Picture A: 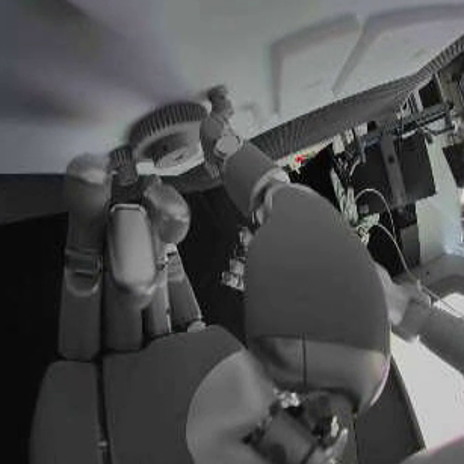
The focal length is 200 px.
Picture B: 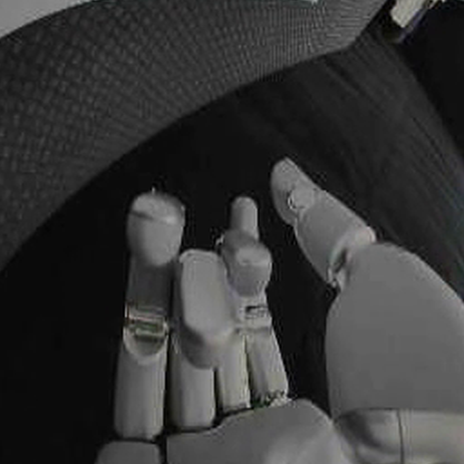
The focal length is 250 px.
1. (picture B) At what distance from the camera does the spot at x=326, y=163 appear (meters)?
Around 1.049 metres
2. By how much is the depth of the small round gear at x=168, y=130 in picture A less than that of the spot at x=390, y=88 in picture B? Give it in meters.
1.457 metres
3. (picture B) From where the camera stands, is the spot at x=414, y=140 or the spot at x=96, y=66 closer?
The spot at x=96, y=66
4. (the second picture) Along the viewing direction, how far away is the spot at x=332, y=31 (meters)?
Around 0.443 metres
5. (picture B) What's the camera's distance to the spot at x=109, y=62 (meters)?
Around 0.154 metres
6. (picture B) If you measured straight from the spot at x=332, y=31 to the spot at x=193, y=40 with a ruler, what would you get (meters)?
Around 0.402 metres
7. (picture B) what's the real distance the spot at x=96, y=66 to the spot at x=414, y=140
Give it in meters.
Around 1.982 metres
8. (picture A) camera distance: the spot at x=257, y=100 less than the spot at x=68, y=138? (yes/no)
No
